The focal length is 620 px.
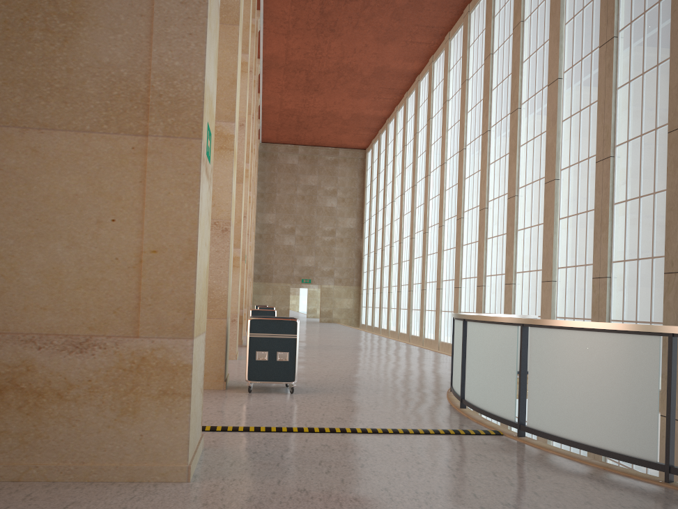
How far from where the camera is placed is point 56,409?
6.06m

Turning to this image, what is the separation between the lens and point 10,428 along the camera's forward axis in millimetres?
5991

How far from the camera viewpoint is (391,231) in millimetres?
47987

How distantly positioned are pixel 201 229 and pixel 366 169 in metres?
55.4

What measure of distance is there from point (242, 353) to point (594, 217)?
1243cm

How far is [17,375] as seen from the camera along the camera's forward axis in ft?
19.8

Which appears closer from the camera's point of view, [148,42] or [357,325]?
[148,42]

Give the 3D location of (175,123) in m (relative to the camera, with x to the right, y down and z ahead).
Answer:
(-1.69, -1.34, 6.43)

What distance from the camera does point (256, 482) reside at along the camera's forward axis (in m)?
6.22

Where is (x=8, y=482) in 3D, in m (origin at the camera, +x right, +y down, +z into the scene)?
(-3.25, 2.23, 5.91)

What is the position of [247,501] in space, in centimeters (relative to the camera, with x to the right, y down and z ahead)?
(-86, 230, 561)

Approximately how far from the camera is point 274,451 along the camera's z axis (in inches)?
298

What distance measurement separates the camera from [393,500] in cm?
581

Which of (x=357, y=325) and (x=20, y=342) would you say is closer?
(x=20, y=342)

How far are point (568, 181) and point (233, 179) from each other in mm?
12508

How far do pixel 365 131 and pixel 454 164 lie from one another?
23.5m

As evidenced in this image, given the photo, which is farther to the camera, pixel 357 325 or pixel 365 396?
pixel 357 325

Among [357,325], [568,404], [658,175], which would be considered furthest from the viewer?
[357,325]

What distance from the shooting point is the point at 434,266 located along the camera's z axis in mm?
36097

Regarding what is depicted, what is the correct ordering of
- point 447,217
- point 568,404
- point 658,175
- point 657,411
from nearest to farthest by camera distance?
point 657,411 → point 568,404 → point 658,175 → point 447,217

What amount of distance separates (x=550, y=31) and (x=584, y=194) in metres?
6.72

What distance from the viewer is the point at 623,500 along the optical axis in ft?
20.1

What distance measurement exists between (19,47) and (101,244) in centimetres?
213
